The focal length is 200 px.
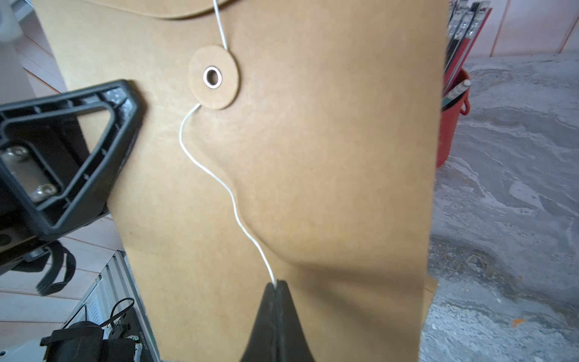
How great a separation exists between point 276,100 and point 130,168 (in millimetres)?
87

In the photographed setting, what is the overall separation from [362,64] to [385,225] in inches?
2.30

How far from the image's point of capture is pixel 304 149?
0.09 m

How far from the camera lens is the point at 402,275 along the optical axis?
87mm

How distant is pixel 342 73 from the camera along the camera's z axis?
0.07 metres

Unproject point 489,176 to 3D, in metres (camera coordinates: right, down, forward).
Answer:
(0.285, -0.003, 0.272)

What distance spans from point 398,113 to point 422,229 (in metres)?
0.04

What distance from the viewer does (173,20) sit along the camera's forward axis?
0.280 feet

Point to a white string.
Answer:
(231, 194)

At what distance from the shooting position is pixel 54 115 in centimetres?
9.7

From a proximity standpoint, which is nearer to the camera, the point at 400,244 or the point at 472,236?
the point at 400,244

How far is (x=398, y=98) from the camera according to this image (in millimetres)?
68

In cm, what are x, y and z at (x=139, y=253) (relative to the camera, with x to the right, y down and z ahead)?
(-8.8, 4.5, 13.0)

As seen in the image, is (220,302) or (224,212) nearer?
(224,212)

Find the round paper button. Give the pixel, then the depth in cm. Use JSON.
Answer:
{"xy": [214, 78], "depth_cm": 8.7}

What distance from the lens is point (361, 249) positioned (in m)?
0.09

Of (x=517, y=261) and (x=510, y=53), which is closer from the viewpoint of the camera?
(x=517, y=261)

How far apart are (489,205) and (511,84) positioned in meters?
0.20

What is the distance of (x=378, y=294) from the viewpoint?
93 millimetres
